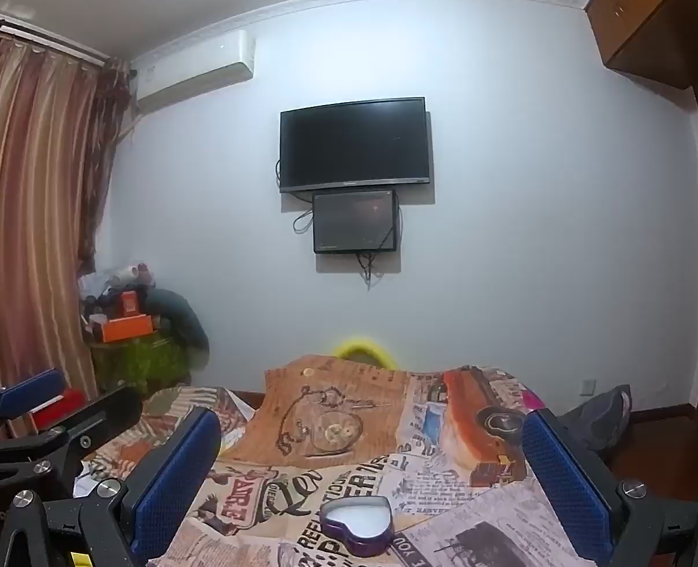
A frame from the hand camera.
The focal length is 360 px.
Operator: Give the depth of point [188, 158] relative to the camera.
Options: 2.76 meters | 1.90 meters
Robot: 1.90 meters
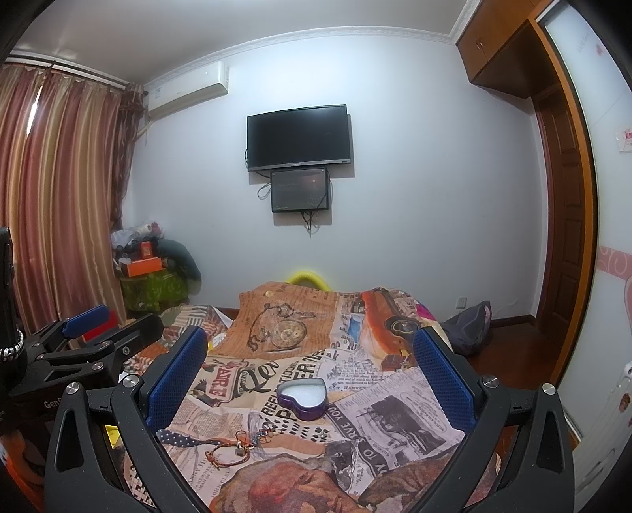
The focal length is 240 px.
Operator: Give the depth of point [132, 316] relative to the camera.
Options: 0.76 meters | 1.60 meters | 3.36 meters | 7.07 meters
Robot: 1.60 meters
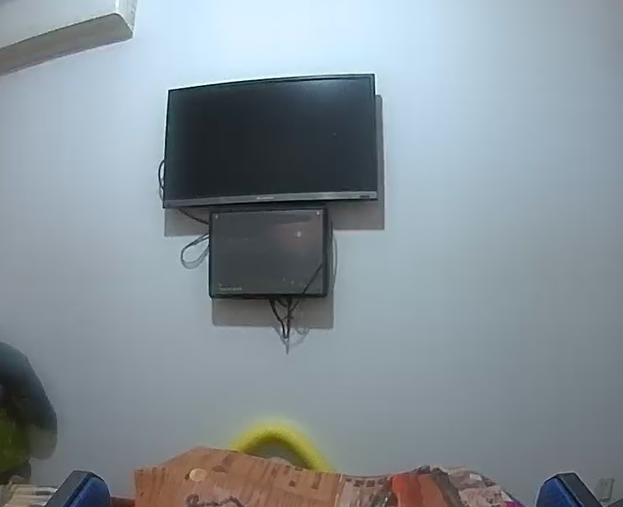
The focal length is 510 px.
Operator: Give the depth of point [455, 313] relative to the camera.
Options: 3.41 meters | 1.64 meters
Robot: 1.64 meters
